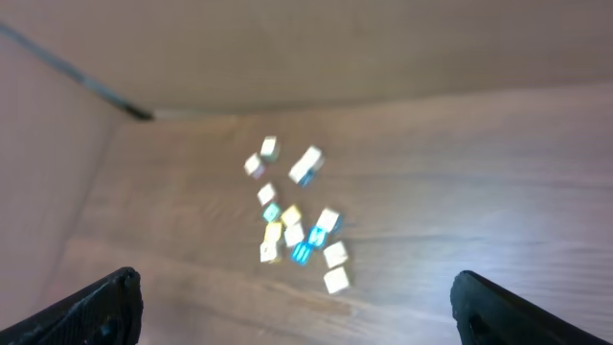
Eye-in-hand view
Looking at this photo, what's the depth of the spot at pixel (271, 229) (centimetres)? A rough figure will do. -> 57 centimetres
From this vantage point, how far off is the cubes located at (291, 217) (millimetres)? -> 567 millimetres
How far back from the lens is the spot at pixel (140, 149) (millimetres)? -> 908 millimetres
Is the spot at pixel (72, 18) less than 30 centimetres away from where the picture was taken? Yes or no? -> no
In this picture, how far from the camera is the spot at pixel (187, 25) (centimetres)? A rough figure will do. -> 55 centimetres
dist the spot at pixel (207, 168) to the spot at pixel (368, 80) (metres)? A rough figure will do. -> 0.43 metres
